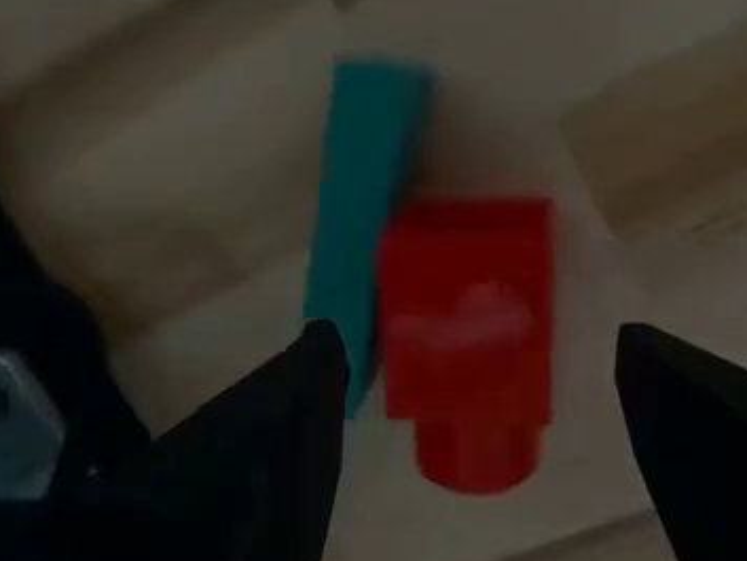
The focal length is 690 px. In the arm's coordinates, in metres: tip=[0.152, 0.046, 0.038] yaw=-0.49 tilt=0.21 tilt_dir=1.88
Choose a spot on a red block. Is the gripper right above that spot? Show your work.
Red block: pixel (466, 335)
Spot straight below the gripper: (495, 316)
Error right in the picture: about -0.005 m
Error up in the picture: about -0.004 m
Picture right, in the arm's axes = (cos(yaw), sin(yaw)) = (cos(-0.49), sin(-0.49)) = (0.882, -0.471)
Picture up, in the arm's axes = (-sin(yaw), cos(yaw)) = (0.471, 0.882)
Move = error right * picture right + error up * picture up = -0.005 * (0.882, -0.471) + (-0.004) * (0.471, 0.882) = (-0.006, -0.001) m
Target = tip + move = (0.152, 0.046) + (-0.006, -0.001) = (0.146, 0.045) m
Length of the move = sqrt((-0.006)^2 + (-0.001)^2) = 0.006 m
Lined up (within 0.02 m)? 0.006 < 0.02, so yes
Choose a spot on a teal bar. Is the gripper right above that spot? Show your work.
Teal bar: pixel (365, 225)
Spot straight below the gripper: (495, 316)
Error right in the picture: about -0.025 m
Error up in the picture: about 0.016 m
Picture right, in the arm's axes = (cos(yaw), sin(yaw)) = (cos(-0.49), sin(-0.49)) = (0.882, -0.471)
Picture up, in the arm's axes = (-sin(yaw), cos(yaw)) = (0.471, 0.882)
Move = error right * picture right + error up * picture up = -0.025 * (0.882, -0.471) + 0.016 * (0.471, 0.882) = (-0.015, 0.026) m
Target = tip + move = (0.152, 0.046) + (-0.015, 0.026) = (0.137, 0.072) m
Length of the move = sqrt((-0.015)^2 + 0.026^2) = 0.030 m
Lined up (within 0.02 m)? 0.030 >= 0.02, so no
